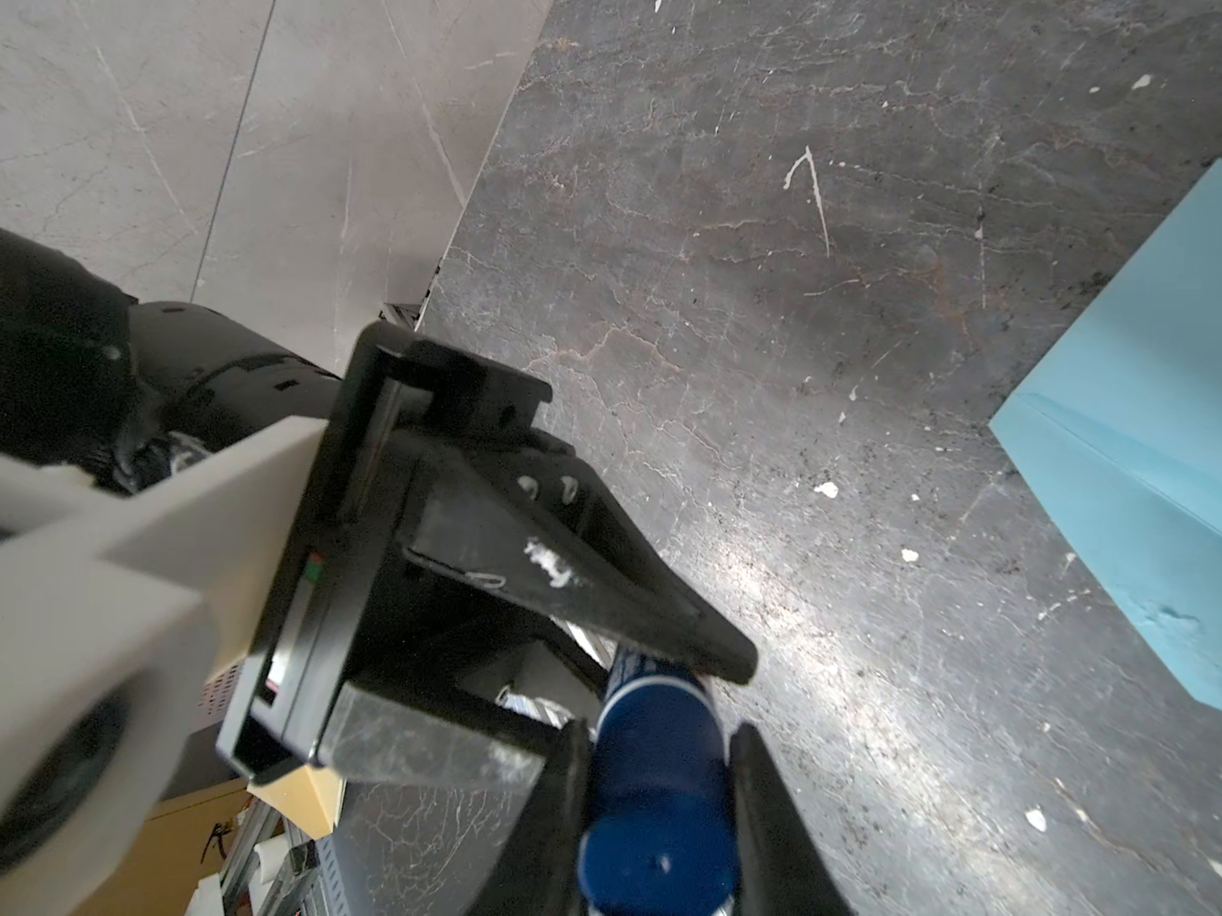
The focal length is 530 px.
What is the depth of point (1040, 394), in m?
0.236
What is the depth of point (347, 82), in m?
0.518
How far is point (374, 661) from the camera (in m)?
0.116
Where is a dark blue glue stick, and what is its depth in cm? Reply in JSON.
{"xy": [659, 862], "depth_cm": 6.6}
